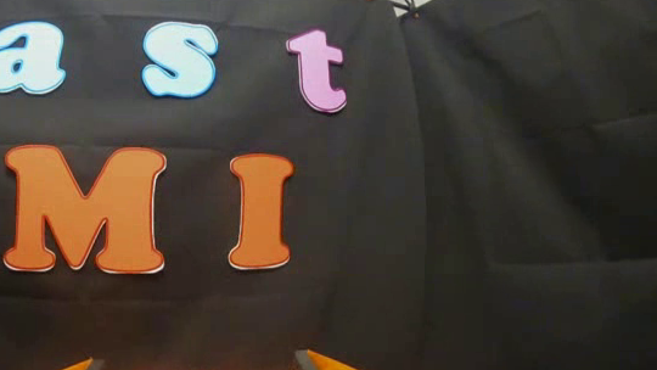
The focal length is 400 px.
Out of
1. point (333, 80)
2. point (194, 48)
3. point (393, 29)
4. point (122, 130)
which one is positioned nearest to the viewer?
point (122, 130)

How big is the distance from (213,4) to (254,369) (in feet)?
4.01

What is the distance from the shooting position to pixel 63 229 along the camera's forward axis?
2.401 ft

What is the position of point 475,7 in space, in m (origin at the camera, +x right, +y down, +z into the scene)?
(0.594, -0.721, 1.267)

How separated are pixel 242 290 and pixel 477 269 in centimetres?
69.9

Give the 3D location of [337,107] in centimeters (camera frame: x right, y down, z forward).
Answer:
(3.7, -26.6, 120.1)

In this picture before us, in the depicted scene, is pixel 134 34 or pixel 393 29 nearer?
pixel 134 34

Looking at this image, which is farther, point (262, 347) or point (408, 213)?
point (408, 213)

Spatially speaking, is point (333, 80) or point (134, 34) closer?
point (134, 34)

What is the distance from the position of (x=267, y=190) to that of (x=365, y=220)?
322mm

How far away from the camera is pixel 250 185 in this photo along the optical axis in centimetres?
99.3

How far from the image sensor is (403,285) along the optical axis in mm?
1207

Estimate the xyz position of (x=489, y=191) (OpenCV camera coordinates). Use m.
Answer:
(0.503, 0.017, 1.159)

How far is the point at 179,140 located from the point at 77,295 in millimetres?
494

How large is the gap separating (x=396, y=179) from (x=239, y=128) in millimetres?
528

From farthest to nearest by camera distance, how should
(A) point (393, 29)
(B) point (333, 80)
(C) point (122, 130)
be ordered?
(A) point (393, 29), (B) point (333, 80), (C) point (122, 130)

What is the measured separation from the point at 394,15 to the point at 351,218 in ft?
3.28

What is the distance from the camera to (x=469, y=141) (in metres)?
1.24

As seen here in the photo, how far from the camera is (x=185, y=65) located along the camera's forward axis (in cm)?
98.3

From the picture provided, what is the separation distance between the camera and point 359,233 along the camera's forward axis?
1.15m

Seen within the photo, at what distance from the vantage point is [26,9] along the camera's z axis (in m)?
0.79

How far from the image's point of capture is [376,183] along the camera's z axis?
1.21 metres

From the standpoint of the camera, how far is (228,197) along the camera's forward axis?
0.96 meters
